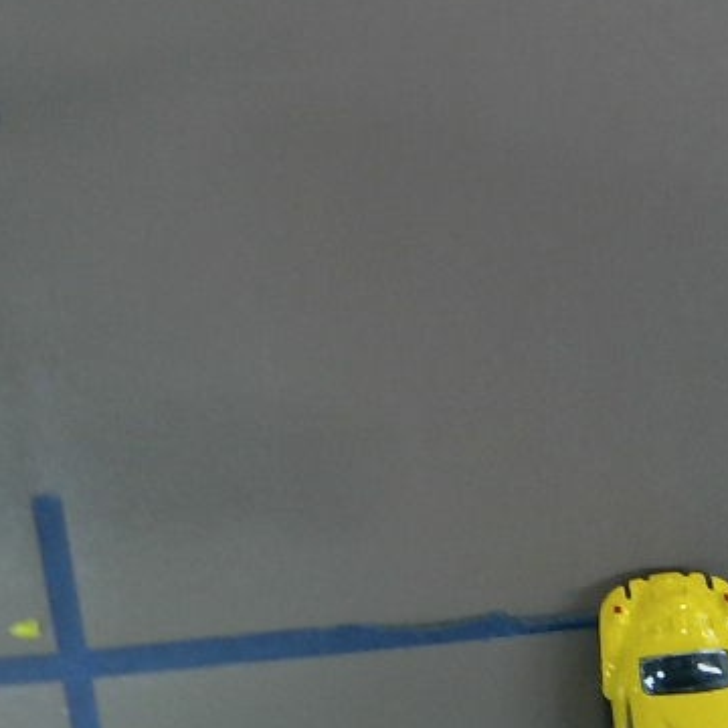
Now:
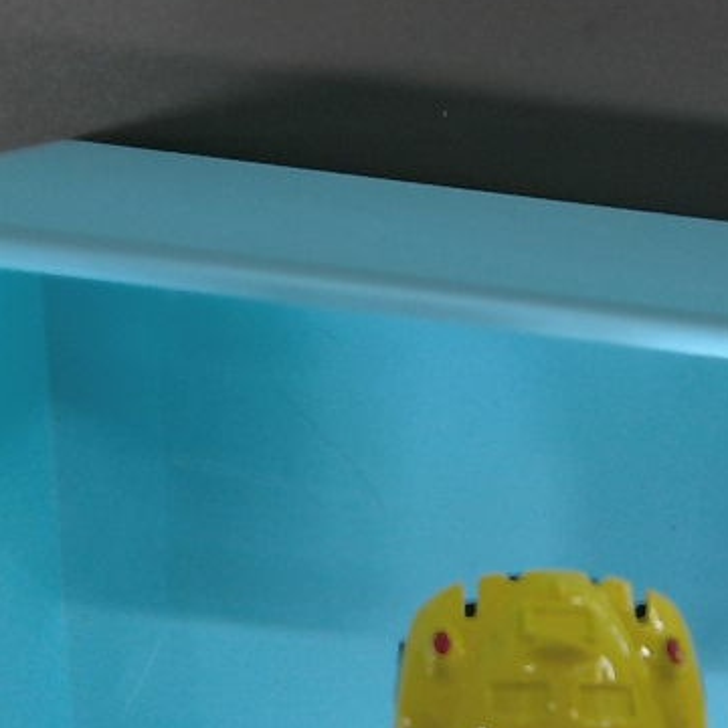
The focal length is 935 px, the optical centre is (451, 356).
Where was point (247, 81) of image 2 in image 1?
out of view
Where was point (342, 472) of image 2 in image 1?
out of view
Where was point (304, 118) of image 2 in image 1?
out of view
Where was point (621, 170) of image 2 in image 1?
out of view
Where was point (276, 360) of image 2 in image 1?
out of view
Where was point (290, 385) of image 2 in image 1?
out of view
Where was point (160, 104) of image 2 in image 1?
out of view
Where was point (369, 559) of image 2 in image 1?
out of view
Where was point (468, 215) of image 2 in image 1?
out of view
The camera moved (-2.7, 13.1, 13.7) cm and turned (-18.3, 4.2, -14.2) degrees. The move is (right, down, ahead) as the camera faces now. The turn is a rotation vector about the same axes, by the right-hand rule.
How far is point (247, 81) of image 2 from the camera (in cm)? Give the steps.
In image 1: out of view, so can't triangulate
Estimated depth ≈ 21.2 cm
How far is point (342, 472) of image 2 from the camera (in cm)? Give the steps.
In image 1: out of view, so can't triangulate
Estimated depth ≈ 24.9 cm
